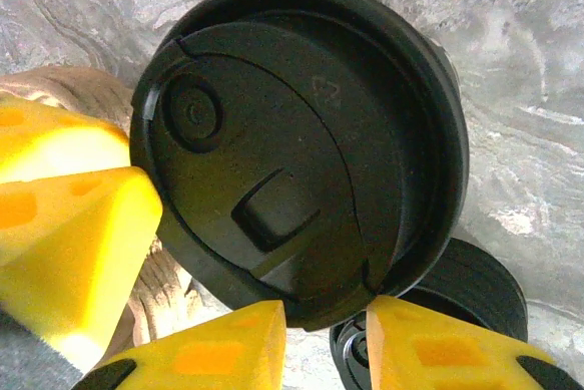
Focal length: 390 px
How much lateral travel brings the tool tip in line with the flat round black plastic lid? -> left: 0.5cm
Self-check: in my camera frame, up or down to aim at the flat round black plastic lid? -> up
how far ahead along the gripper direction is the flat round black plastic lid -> roughly 0.6cm
